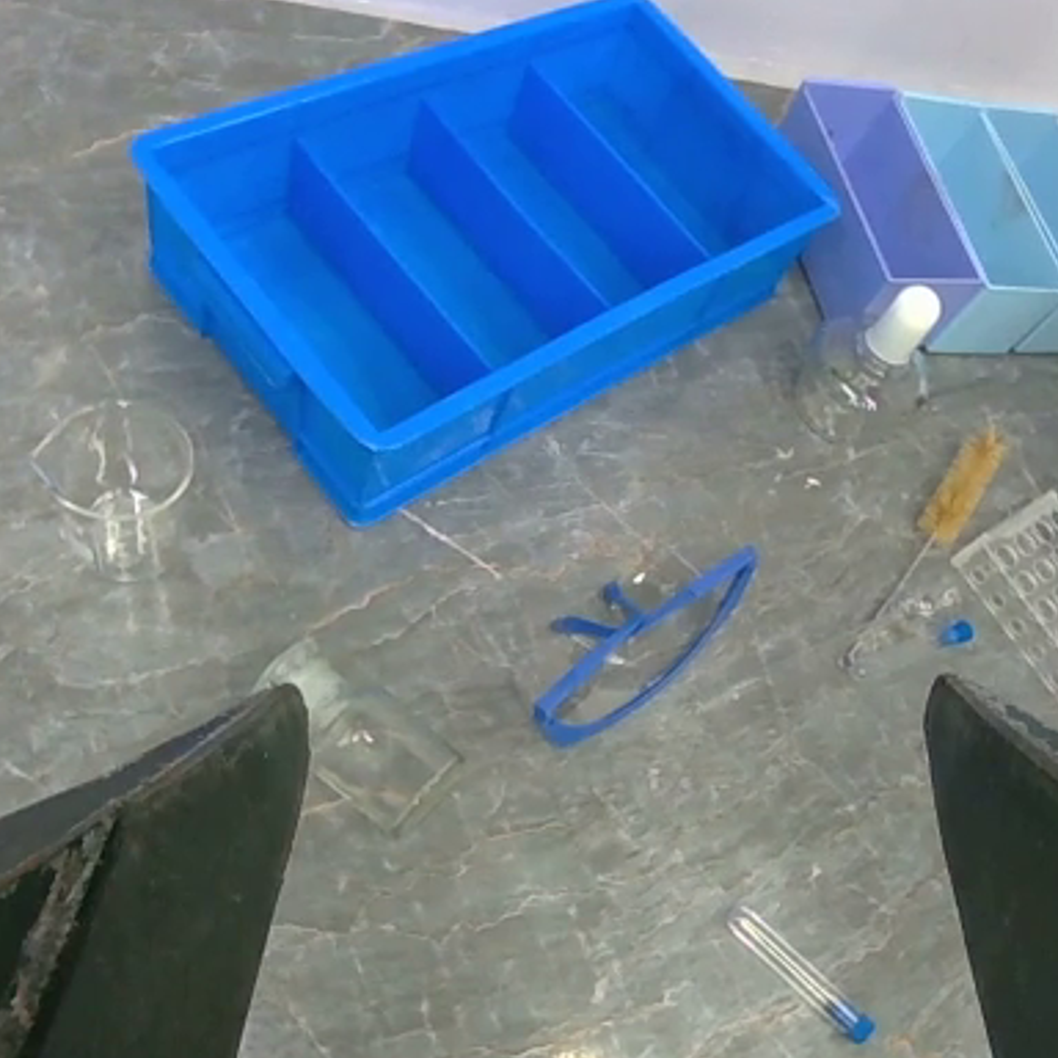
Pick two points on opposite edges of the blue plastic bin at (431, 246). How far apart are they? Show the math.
Actual span ≈ 20.6 cm
Edge pixels: (394, 60), (585, 398)
Span in the image = √((585 - 394)² + (398 - 60)²) = 388 px
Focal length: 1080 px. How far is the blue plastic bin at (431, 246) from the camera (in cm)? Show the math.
Depth = focal length · actual span / span in the image = 1080 · 20.6 / 388 = 57.3 cm
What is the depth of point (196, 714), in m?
0.477
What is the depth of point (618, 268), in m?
0.672
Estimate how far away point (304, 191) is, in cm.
57.9
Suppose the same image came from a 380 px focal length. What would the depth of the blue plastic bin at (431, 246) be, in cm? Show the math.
Depth = focal length · actual span / span in the image = 380 · 20.6 / 388 = 20.2 cm
